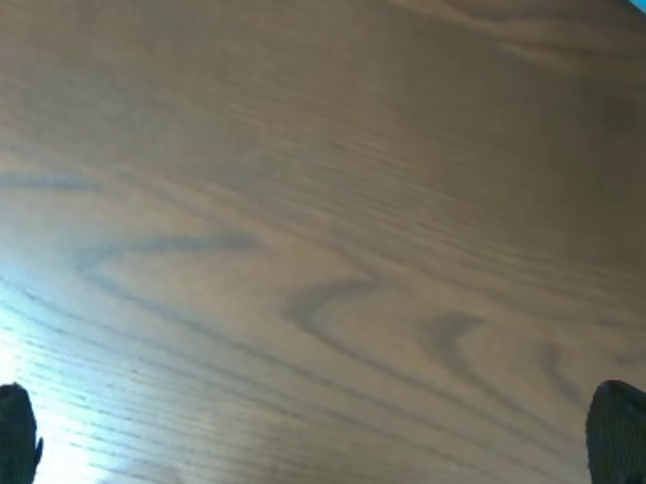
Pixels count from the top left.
> Check whether the distance from the camera to the point at (324, 106) exceeds 60 cm.
No
> Check whether the distance from the camera to the point at (528, 458) exceeds 76 cm.
No
> Check whether the distance from the camera to the point at (175, 13) exceeds 20 cm.
Yes
